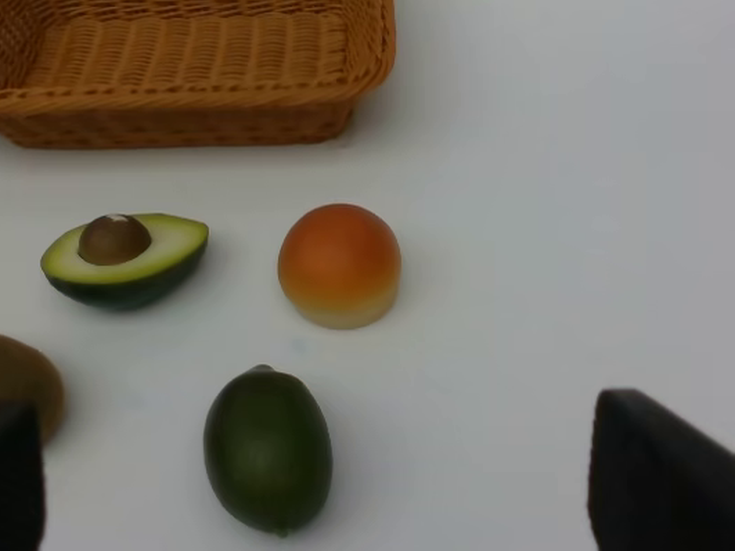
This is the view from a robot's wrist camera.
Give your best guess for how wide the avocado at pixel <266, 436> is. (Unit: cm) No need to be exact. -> Maybe 6 centimetres.
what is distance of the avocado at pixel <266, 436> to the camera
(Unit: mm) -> Maybe 354 millimetres.
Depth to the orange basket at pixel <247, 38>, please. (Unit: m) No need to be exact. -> Its depth is about 0.65 metres.
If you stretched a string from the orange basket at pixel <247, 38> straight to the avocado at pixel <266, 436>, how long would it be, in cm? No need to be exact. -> Just about 38 centimetres.
